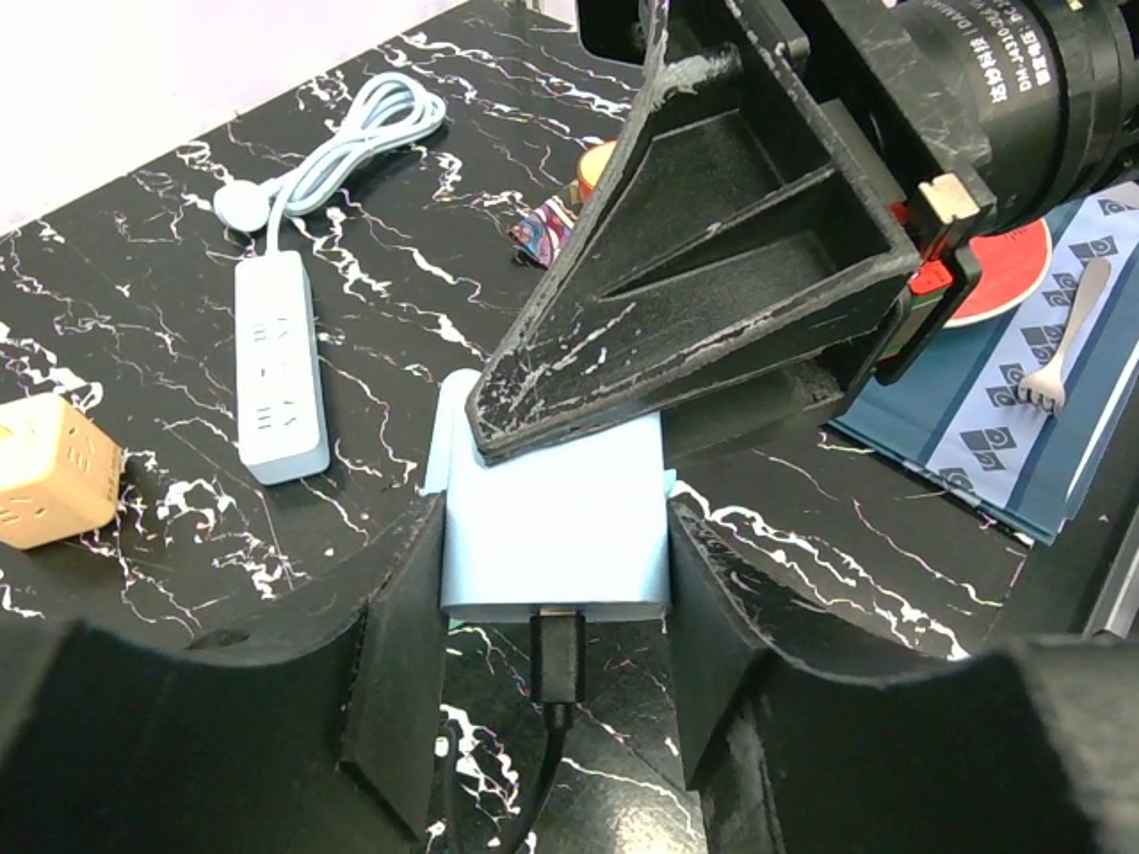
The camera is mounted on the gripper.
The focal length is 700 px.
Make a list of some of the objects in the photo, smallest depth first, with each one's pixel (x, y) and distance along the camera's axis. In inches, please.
yellow plastic block: [59, 474]; 13.6 in
white power strip: [282, 424]; 15.4 in
blue placemat: [954, 418]; 16.4 in
beige fork: [1045, 388]; 16.7 in

